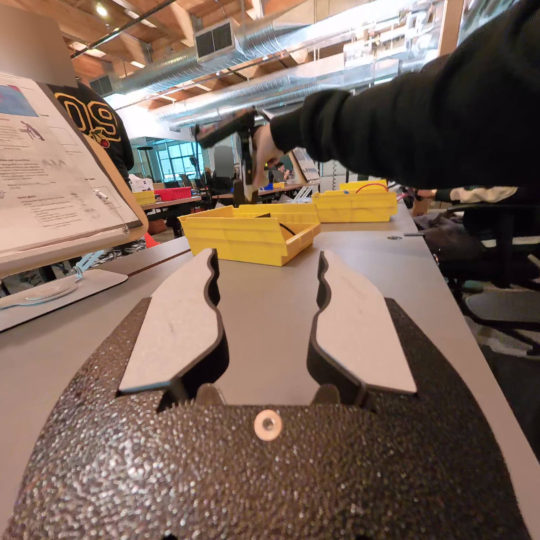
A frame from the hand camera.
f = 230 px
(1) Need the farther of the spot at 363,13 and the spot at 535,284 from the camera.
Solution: spot at 363,13
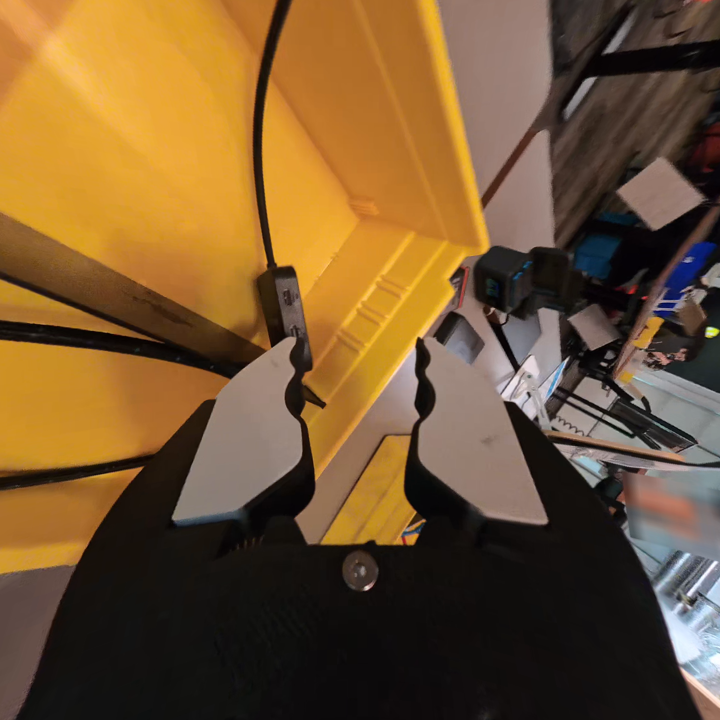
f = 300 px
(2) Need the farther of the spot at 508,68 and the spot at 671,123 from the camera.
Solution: spot at 671,123
